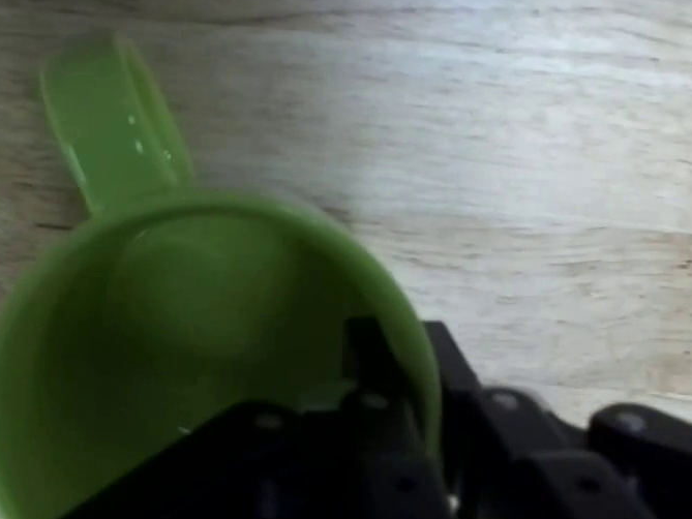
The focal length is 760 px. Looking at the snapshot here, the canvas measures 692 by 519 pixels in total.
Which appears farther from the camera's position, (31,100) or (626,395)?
(626,395)

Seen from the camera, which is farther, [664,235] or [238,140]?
[664,235]

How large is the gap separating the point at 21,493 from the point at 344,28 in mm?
154

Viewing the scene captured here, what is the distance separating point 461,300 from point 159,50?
0.392 feet

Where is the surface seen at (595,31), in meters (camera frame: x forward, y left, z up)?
(0.235, -0.072, 0.067)

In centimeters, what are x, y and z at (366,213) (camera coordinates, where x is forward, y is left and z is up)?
(23.5, -0.6, 1.4)

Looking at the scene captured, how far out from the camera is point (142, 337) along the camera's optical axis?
0.21 meters

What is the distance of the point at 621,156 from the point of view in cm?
24.2

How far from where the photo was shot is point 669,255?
24.8 centimetres

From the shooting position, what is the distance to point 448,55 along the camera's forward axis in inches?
9.09

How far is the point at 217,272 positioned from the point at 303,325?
2.9cm

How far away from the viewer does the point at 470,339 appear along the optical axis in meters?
0.24

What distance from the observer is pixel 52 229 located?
224 mm

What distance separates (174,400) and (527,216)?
0.12 meters

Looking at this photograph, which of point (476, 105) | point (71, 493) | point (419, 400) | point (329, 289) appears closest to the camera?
point (419, 400)

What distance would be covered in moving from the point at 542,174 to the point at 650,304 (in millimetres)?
55

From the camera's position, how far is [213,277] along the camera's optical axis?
0.702ft

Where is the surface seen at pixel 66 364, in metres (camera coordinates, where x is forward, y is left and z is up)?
(0.188, 0.072, -0.027)

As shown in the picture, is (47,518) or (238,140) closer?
(47,518)

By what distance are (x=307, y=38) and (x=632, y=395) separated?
0.500 feet

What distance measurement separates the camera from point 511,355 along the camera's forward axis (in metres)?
0.25

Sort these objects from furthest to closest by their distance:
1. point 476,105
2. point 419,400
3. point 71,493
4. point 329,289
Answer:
1. point 476,105
2. point 329,289
3. point 71,493
4. point 419,400

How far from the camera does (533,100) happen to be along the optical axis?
0.24 m
